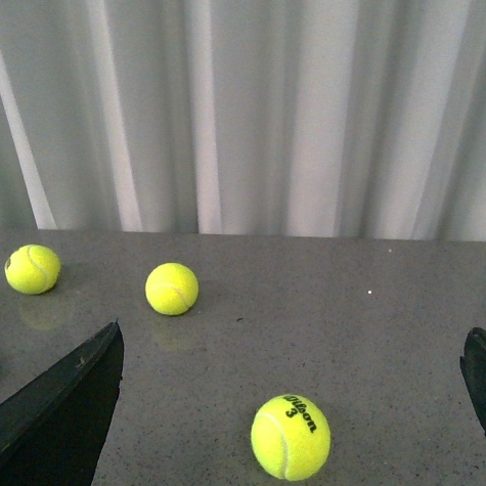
Give the depth of the tennis ball @ x=290, y=432 relative to the camera. Reply in plain English.

0.318 meters or so.

Check whether the tennis ball @ x=290, y=432 lies right of the TCP. Yes or no?

yes

